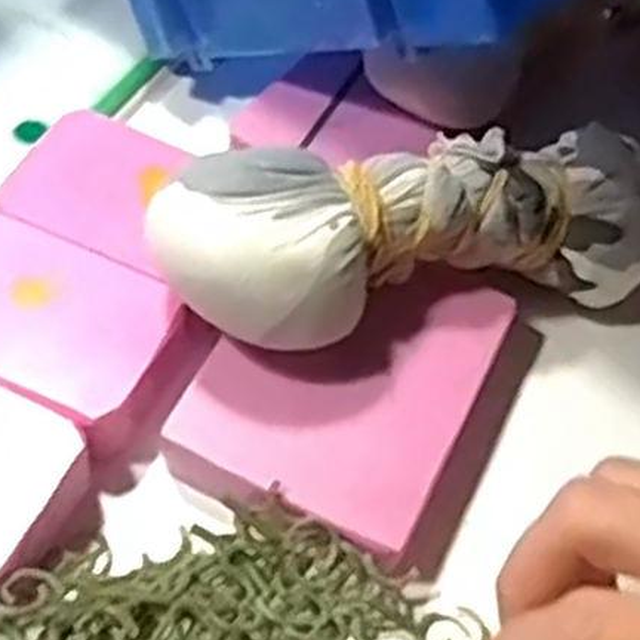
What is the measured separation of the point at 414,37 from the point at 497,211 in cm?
5.4

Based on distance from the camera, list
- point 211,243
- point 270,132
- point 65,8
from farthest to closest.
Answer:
1. point 65,8
2. point 270,132
3. point 211,243

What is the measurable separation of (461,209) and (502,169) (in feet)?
0.066

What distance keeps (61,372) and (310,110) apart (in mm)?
124

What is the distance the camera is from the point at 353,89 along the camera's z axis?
34.3cm

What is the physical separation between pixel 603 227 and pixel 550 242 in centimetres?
1.6

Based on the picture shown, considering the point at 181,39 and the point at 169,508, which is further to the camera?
the point at 181,39

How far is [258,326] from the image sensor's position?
0.857 feet

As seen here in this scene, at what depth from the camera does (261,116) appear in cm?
33.8

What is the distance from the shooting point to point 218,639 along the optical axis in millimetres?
248

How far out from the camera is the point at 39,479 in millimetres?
259

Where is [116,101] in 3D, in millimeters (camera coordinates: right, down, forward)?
(-68, -74, 353)

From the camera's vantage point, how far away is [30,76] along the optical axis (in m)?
0.355

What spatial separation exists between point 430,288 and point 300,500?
0.077 m

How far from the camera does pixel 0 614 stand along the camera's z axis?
235mm

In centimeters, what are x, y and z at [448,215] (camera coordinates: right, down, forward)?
(3.4, -2.8, 27.8)

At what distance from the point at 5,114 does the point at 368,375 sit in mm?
152

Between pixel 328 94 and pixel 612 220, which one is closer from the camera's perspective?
pixel 612 220

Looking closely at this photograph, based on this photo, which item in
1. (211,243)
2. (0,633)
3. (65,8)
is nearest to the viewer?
(0,633)

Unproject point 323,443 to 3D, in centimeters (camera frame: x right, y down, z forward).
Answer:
(0.1, 3.1, 27.5)

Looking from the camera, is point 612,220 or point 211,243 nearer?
point 211,243

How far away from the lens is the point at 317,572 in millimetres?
264

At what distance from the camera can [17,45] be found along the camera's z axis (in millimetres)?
363
